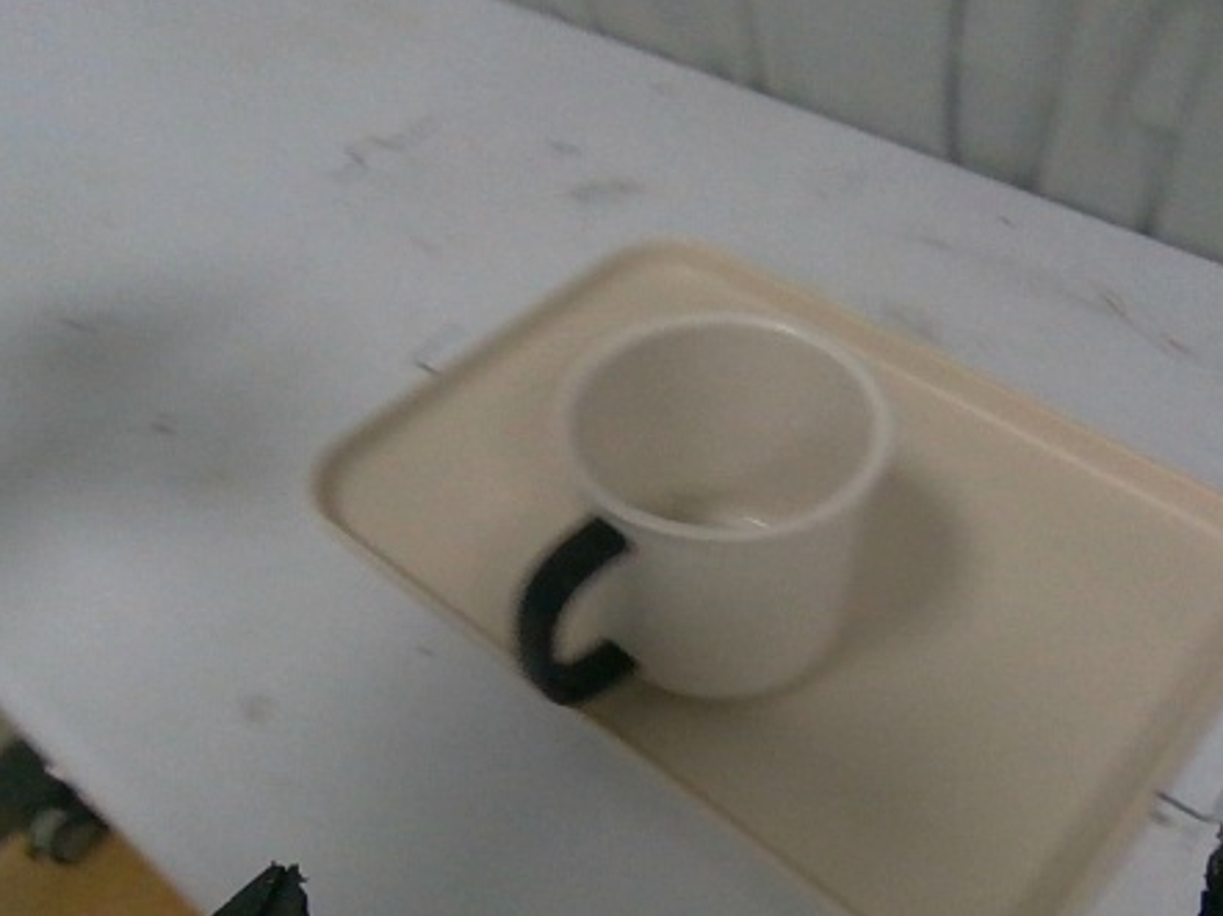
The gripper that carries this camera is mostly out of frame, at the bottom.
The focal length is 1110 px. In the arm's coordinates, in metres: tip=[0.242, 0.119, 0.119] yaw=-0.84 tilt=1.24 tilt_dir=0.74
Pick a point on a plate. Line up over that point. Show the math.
Plate: at (1063, 668)
Going straight down, the gripper lands: below the picture
Error right in the picture ≈ 0.135 m
Error up in the picture ≈ 0.181 m
Picture right, in the arm's axes = (cos(yaw), sin(yaw)) = (cos(-0.84), sin(-0.84)) = (0.667, -0.745)
Picture up, in the arm's axes = (-sin(yaw), cos(yaw)) = (0.745, 0.667)
Move = error right × picture right + error up × picture up = 0.135 × (0.667, -0.745) + 0.181 × (0.745, 0.667) = (0.225, 0.020) m
New position = tip + move = (0.242, 0.119) + (0.225, 0.020) = (0.467, 0.139) m
Distance to move = √(0.225² + 0.020²) = 0.226 m
Lined up before moving (within 0.02 m)? 0.226 ≥ 0.02, so no
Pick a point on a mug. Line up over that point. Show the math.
Mug: at (729, 502)
Going straight down, the gripper lands: below the picture
Error right in the picture ≈ 0.026 m
Error up in the picture ≈ 0.254 m
Picture right, in the arm's axes = (cos(yaw), sin(yaw)) = (cos(-0.84), sin(-0.84)) = (0.667, -0.745)
Picture up, in the arm's axes = (-sin(yaw), cos(yaw)) = (0.745, 0.667)
Move = error right × picture right + error up × picture up = 0.026 × (0.667, -0.745) + 0.254 × (0.745, 0.667) = (0.207, 0.150) m
New position = tip + move = (0.242, 0.119) + (0.207, 0.150) = (0.449, 0.269) m
Distance to move = √(0.207² + 0.150²) = 0.256 m
Lined up before moving (within 0.02 m)? 0.256 ≥ 0.02, so no
